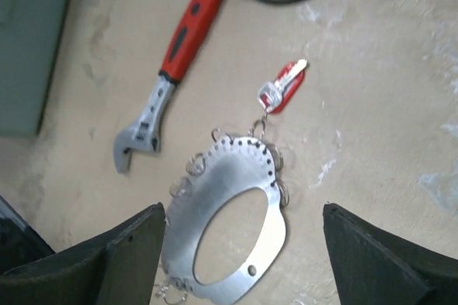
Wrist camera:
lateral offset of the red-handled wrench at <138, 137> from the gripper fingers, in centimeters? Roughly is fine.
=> left by 12 cm
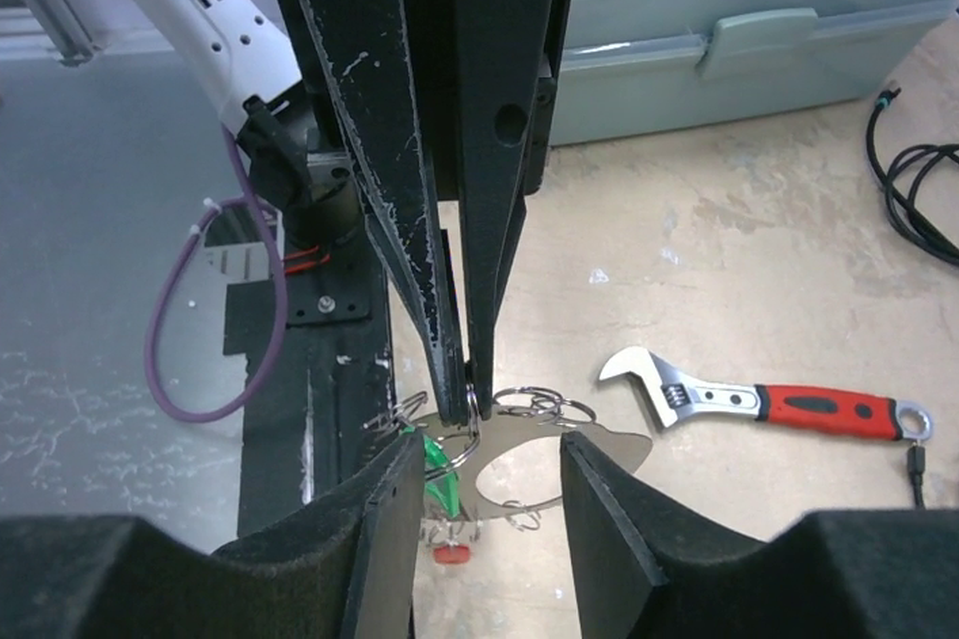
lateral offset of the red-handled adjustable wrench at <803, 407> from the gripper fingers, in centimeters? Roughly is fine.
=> right by 23 cm
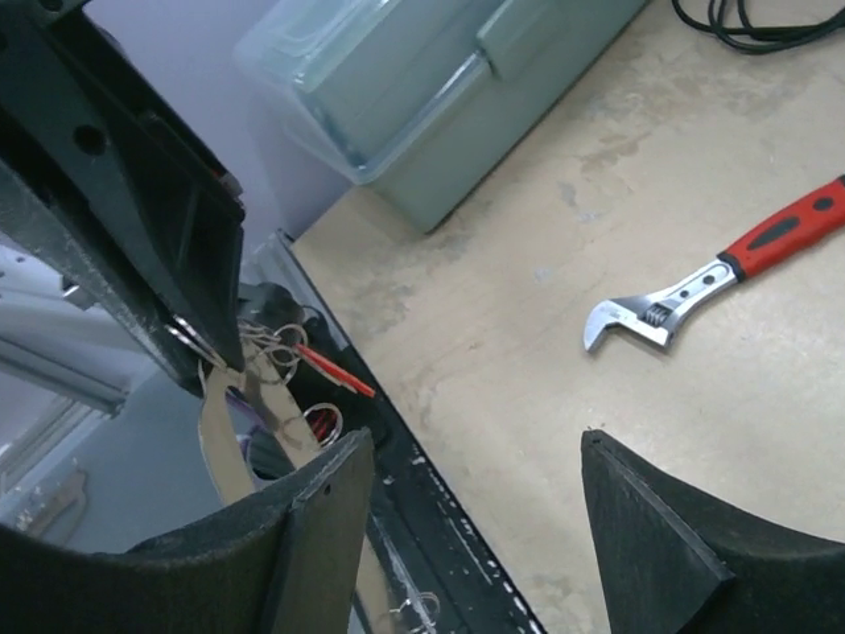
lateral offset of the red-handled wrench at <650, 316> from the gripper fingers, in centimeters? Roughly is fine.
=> right by 13 cm
